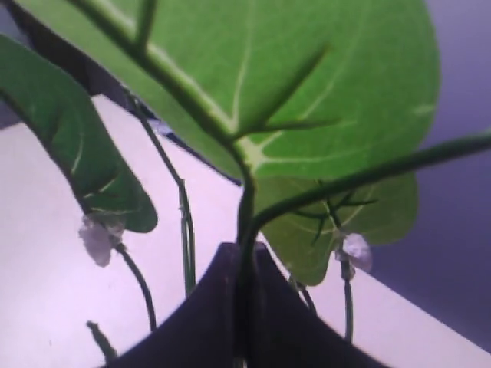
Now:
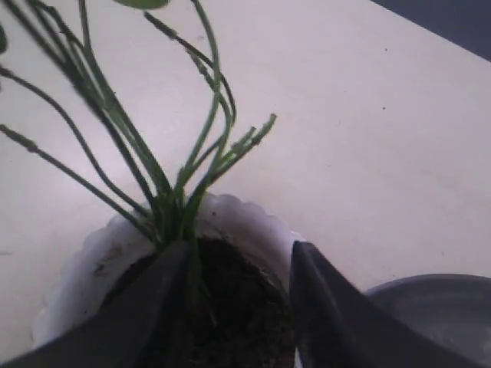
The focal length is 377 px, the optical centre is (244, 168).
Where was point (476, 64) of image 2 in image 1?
[376, 288]
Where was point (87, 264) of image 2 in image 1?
out of view
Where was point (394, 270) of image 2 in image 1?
out of view
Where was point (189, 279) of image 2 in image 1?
on the gripper
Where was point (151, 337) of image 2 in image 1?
on the gripper
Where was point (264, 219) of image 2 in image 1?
out of view
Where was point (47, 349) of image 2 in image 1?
on the gripper
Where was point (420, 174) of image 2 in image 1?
out of view
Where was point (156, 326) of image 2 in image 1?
on the gripper
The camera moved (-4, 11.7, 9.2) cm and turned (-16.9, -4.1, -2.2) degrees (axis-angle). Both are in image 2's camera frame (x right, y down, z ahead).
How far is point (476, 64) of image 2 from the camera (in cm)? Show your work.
Match in image 1: (376, 288)
Lens distortion: small
Corrected for the turn = (376, 288) rotated by (16.9, 4.1, 2.2) degrees = (397, 180)
Parallax in y = 180 − 64 = 116 px
Pixels from centre = 180 − 168 = 12 px
Depth = (focal length × move down − pixels from centre × move ahead) / parallax = (377 × 11.7 − 12 × 9.2) / 116 = (4410.9 − 110.4) / 116 = 4300.5 / 116 = 37.1 cm
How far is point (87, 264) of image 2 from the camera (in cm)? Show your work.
Match in image 1: out of view, so can't triangulate
Depth ≈ 16.9 cm
